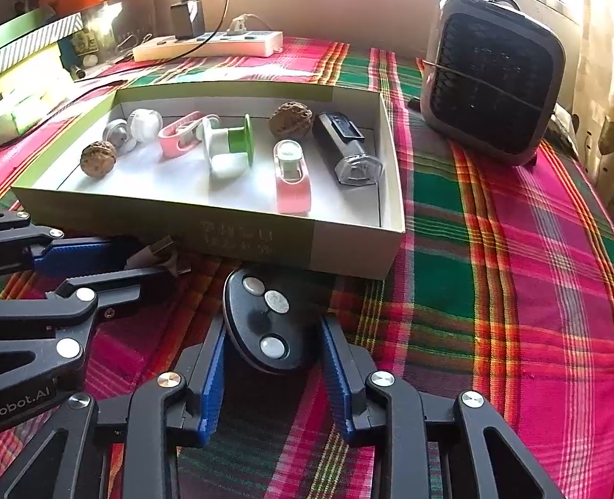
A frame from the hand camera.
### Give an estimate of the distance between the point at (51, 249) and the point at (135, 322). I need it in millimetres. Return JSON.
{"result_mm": 52}

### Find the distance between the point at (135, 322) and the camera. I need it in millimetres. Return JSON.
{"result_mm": 123}

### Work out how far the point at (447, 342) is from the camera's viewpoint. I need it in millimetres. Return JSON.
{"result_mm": 127}

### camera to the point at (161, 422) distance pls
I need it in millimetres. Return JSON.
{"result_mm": 59}

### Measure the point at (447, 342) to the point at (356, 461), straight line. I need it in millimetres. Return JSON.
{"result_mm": 66}

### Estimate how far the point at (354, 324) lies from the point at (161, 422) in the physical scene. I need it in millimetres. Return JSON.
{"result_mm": 92}

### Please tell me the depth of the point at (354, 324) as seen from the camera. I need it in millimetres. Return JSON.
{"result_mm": 132}

